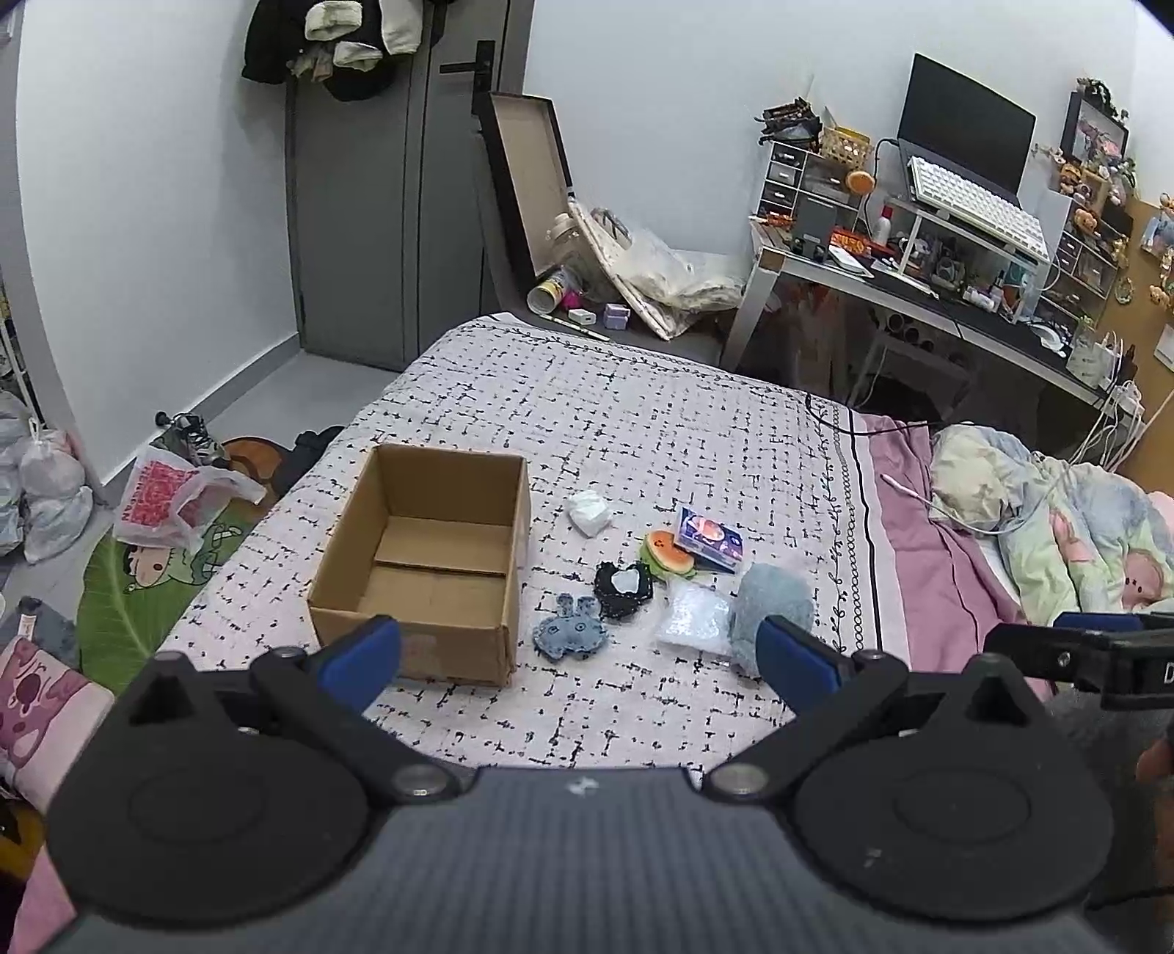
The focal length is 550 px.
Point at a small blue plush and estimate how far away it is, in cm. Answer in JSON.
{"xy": [577, 630], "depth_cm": 46.3}
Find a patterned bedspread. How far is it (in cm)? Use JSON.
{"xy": [658, 432], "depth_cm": 73.8}
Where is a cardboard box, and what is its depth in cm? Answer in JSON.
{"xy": [425, 548], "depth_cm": 53.6}
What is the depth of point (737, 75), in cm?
93.2
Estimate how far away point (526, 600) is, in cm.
51.1
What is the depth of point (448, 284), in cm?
147.7
